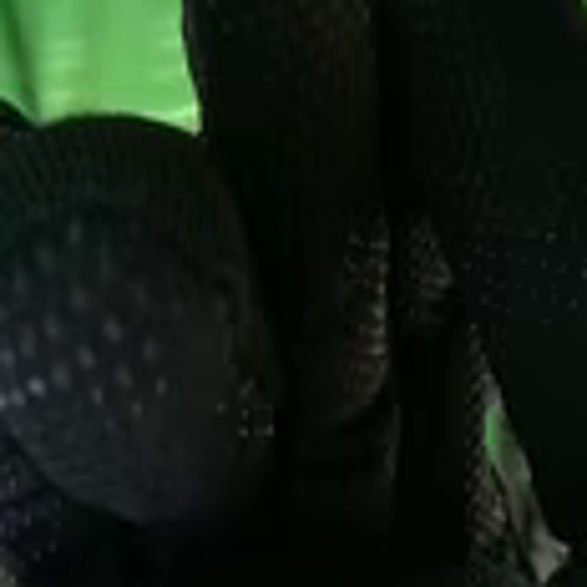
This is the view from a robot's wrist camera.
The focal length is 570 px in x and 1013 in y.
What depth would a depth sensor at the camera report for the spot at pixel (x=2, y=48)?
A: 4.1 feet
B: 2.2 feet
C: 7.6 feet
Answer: A
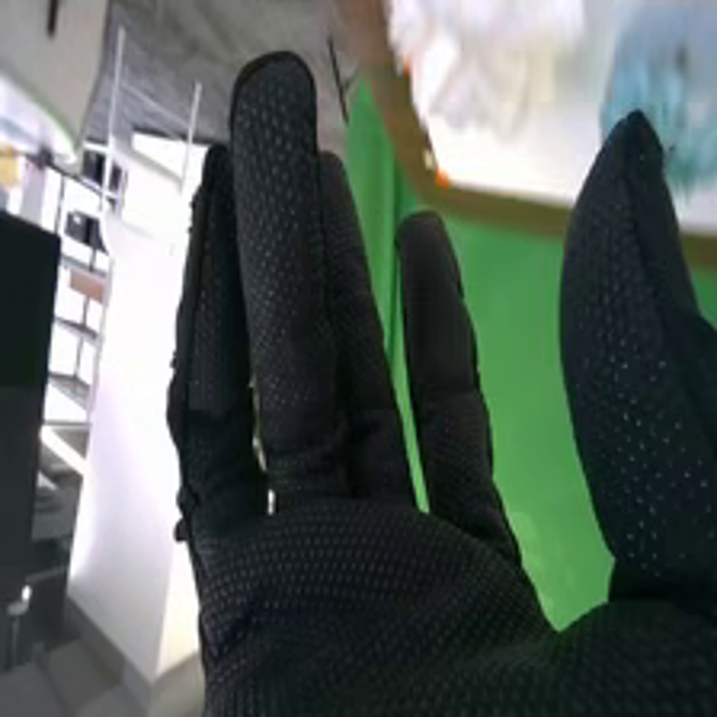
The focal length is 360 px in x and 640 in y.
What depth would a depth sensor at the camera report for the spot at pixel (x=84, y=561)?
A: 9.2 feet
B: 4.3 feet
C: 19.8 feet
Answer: A
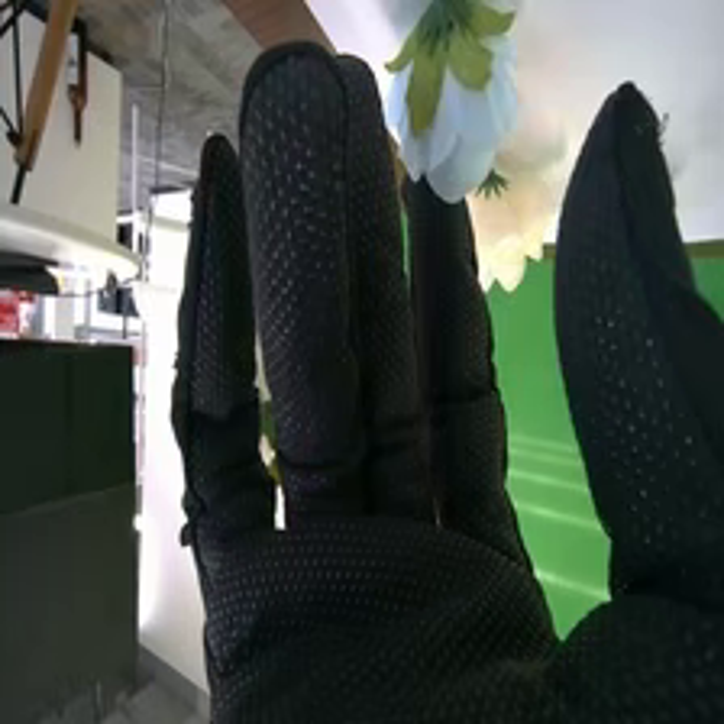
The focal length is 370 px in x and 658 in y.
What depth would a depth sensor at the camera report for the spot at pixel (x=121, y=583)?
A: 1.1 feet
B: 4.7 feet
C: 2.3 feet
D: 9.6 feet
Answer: C
